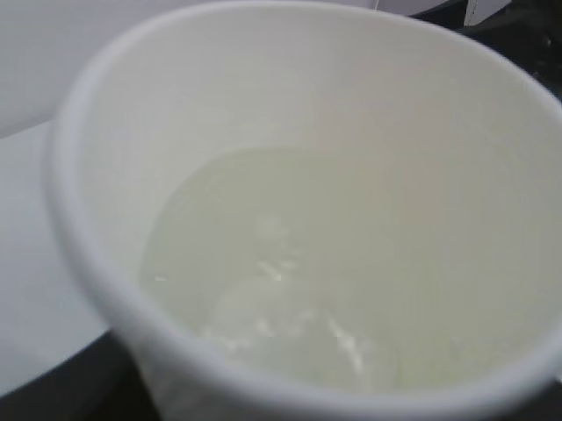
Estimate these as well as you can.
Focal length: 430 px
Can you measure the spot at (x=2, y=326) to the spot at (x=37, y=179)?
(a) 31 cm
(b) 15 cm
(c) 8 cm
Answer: b
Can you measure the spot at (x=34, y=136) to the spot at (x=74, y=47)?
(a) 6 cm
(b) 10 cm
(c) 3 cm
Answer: b
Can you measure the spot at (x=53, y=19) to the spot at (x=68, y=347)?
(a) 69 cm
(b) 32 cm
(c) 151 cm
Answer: b
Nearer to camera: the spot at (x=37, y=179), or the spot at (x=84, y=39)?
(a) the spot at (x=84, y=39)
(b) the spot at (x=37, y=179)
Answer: b
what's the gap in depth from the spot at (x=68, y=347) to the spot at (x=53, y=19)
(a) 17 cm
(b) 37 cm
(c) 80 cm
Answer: a
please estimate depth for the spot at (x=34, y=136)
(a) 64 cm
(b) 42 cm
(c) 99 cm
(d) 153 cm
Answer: b
